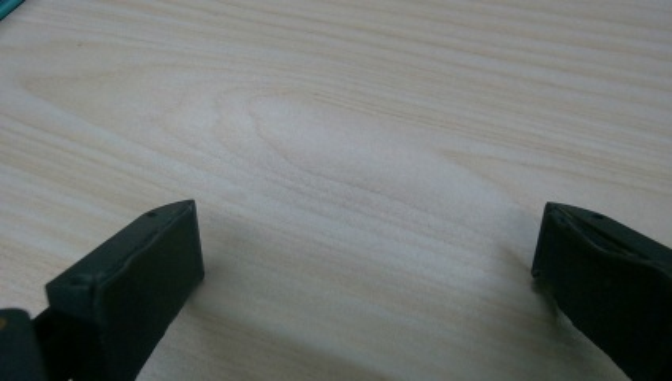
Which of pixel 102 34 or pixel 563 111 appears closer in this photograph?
pixel 563 111

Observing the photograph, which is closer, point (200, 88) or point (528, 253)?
point (528, 253)

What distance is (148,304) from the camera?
6.7cm

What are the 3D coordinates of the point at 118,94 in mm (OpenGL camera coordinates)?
(-90, 40, -142)

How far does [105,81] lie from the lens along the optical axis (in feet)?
0.48

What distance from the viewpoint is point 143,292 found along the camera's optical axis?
6.6 cm

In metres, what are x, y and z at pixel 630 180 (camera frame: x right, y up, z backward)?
(0.100, 0.003, -0.116)

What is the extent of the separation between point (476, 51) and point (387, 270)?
0.313 ft

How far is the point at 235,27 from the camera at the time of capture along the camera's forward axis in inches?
6.02

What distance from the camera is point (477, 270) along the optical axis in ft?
0.35

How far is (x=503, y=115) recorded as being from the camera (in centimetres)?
12.9

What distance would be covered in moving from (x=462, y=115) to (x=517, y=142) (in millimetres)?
22

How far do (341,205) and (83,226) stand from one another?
0.09 m

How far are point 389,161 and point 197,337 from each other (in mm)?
84

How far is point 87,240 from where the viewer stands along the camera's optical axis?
114mm

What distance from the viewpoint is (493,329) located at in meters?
0.10

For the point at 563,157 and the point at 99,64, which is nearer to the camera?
the point at 563,157
